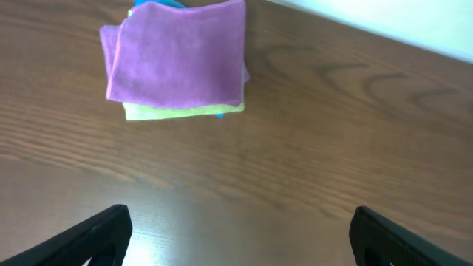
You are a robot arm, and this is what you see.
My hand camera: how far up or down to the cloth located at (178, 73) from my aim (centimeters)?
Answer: 0.8 cm up
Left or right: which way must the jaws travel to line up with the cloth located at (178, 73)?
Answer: left
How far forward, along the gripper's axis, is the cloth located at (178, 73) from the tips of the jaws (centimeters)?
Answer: 23.1 cm
